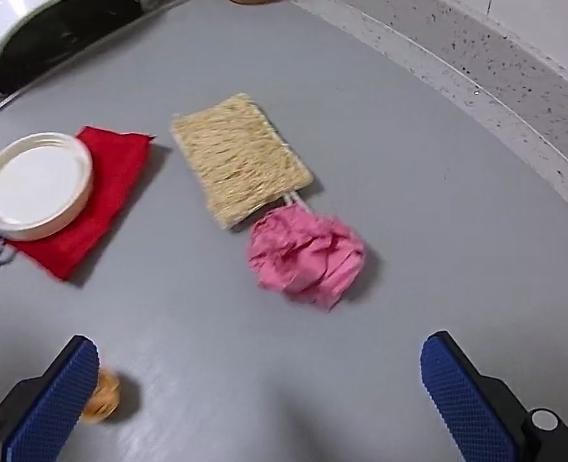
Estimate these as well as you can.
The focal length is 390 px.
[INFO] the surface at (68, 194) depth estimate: 25 cm
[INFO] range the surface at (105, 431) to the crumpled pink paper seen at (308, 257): 15 cm
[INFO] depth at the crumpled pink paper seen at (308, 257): 20 cm
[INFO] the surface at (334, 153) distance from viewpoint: 27 cm
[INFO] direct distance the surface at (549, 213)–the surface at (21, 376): 38 cm
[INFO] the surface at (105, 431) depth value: 19 cm
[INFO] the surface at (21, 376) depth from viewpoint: 20 cm
